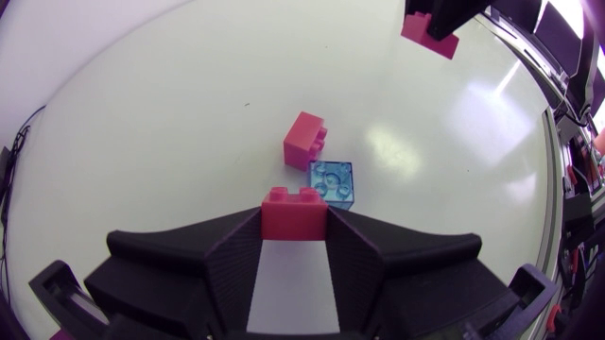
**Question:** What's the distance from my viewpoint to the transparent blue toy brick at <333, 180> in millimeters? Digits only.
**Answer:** 145

